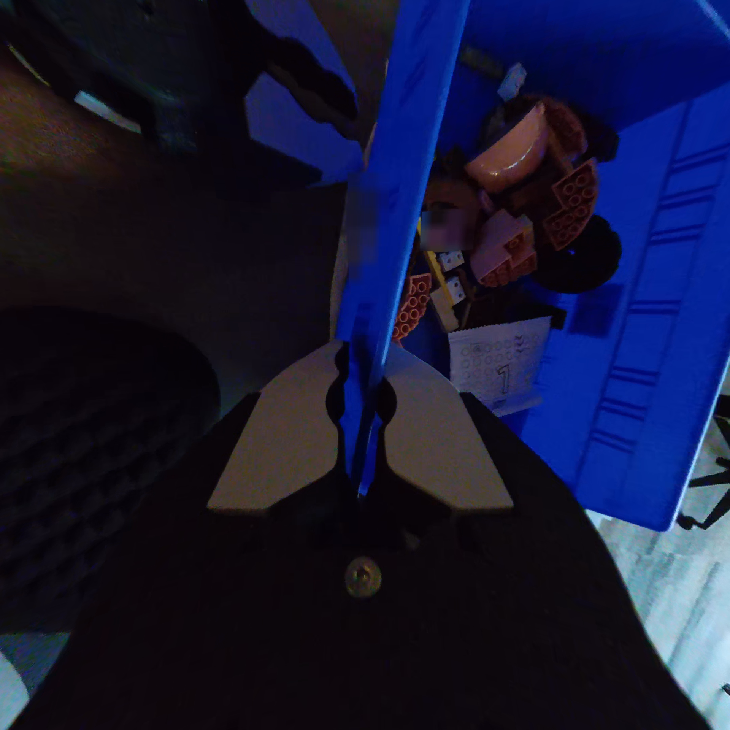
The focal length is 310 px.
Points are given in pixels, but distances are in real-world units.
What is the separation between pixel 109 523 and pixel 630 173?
40.4cm

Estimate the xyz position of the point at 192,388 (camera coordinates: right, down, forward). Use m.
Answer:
(-0.098, 0.013, 0.174)

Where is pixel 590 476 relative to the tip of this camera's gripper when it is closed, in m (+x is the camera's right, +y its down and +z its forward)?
(0.161, 0.089, 0.074)

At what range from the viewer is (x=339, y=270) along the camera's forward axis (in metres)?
0.194

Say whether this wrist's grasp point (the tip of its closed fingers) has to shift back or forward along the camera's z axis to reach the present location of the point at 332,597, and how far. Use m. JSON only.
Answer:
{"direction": "back", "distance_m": 0.096}

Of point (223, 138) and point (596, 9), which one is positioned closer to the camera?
point (223, 138)

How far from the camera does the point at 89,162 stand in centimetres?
15.6

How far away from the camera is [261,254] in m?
0.187

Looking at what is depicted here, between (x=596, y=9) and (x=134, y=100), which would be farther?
(x=596, y=9)

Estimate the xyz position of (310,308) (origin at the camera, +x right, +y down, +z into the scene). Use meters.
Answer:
(-0.036, -0.037, 0.201)

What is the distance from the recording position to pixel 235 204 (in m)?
0.178

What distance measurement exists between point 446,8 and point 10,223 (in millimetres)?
212

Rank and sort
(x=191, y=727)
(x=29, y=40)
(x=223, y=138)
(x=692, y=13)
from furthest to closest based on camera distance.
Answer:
(x=692, y=13), (x=223, y=138), (x=29, y=40), (x=191, y=727)

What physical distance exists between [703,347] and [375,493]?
0.205m

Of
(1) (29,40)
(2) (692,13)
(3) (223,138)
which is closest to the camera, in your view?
(1) (29,40)

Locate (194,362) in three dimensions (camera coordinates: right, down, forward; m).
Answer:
(-0.099, -0.001, 0.177)

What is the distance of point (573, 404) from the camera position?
0.233 m

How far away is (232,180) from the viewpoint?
0.363 feet

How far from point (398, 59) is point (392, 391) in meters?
0.156

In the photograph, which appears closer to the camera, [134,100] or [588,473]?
[134,100]

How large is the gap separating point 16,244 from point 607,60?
33.9 centimetres

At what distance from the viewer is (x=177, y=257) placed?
0.174 meters

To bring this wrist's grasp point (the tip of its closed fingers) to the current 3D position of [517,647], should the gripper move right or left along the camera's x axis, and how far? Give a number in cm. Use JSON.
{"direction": "right", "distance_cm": 2.2}

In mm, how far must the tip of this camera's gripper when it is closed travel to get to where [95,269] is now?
150

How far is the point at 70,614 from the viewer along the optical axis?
17.4 centimetres

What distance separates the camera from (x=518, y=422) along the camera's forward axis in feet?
0.864

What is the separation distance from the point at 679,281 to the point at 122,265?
0.327 meters
